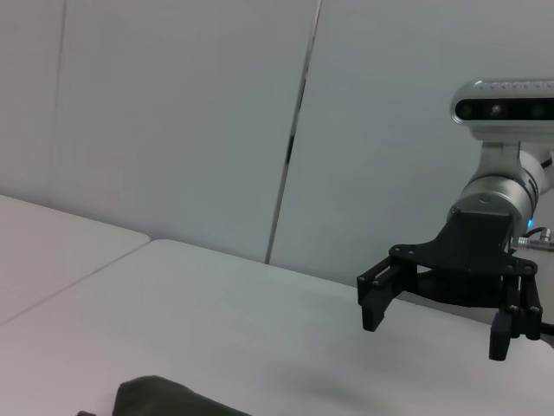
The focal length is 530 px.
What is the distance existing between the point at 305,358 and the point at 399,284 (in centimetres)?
17.7

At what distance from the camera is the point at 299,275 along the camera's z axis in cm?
74.8

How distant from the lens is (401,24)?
666mm

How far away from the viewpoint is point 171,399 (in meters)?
0.42

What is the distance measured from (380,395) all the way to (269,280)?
251 mm

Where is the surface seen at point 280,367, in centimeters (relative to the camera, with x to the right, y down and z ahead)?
(0.8, 14.9, 50.0)

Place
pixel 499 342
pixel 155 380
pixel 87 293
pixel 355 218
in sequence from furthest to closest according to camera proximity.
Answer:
pixel 355 218 → pixel 87 293 → pixel 155 380 → pixel 499 342

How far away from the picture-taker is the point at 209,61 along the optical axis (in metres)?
0.72

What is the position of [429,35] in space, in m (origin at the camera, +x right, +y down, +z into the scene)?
(0.197, -0.217, 0.663)

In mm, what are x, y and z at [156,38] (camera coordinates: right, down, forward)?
(-158, -236, 729)

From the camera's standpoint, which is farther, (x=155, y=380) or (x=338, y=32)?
(x=338, y=32)

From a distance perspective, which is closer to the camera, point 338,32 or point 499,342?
point 499,342

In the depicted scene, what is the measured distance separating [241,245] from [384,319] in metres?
0.23

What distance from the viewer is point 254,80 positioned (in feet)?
2.35

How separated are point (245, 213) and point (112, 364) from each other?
13.62 inches

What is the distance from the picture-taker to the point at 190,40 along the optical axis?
28.37 inches

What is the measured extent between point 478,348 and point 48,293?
1.596 feet

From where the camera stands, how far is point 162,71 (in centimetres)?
73.8

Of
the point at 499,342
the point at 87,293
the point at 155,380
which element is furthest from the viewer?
the point at 87,293

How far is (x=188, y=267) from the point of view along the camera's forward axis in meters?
0.69

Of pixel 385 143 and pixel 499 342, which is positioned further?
pixel 385 143

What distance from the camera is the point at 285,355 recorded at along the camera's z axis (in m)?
0.52

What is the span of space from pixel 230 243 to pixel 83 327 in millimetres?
302
